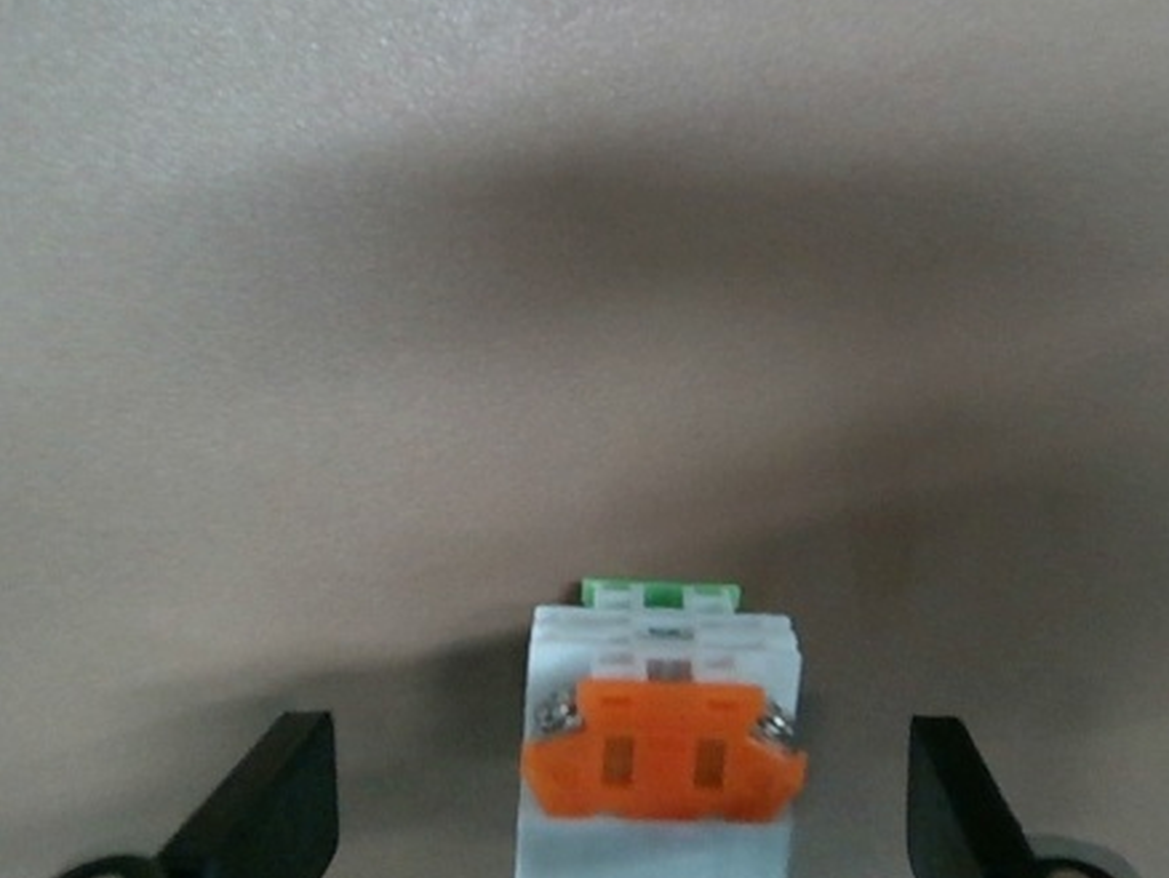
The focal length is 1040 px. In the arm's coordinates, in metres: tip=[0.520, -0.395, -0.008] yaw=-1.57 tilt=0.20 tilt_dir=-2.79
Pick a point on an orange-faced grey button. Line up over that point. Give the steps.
Orange-faced grey button: pixel (660, 796)
Going straight down, the gripper lands at: (624, 744)
Error right in the image: about 0.005 m
Error up in the image: about 0.009 m (as if seen from straight overhead; perspective puts the point's pixel below the landing spot)
Image right, in the arm's axes = (cos(yaw), sin(yaw)) = (cos(-1.57), sin(-1.57)) = (0.001, -1.000)
Image up, in the arm's axes = (-sin(yaw), cos(yaw)) = (1.000, 0.001)
Move = error right * image right + error up * image up = 0.005 * (0.001, -1.000) + 0.009 * (1.000, 0.001) = (0.009, -0.005) m
Goal = tip + move = (0.520, -0.395) + (0.009, -0.005) = (0.529, -0.400) m
Length of the move = sqrt(0.009^2 + (-0.005)^2) = 0.010 m
Lined up already (within 0.02 m)? 0.010 < 0.02, so yes
